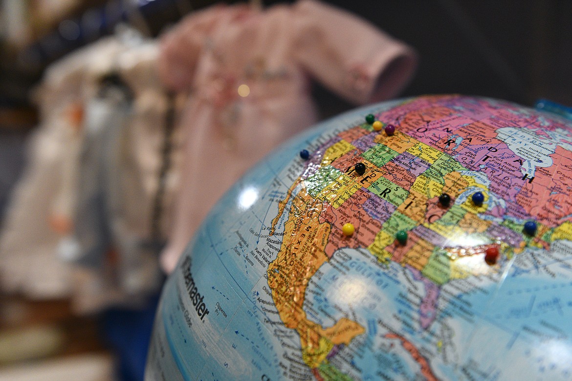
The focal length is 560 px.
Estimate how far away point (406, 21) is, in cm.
56.9
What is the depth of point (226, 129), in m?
0.569
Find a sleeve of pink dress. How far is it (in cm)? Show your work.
Pixel: (186, 48)
Opposite edges: (165, 84), (209, 7)
Size in the image = √((209 − 165)² + (84 − 7)²) = 89 px
Real size ≈ 10.0 cm
Distance = focal length × real size / size in the image = 560 × 10.0 / 89 = 62.9 cm
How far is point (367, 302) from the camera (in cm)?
30.7
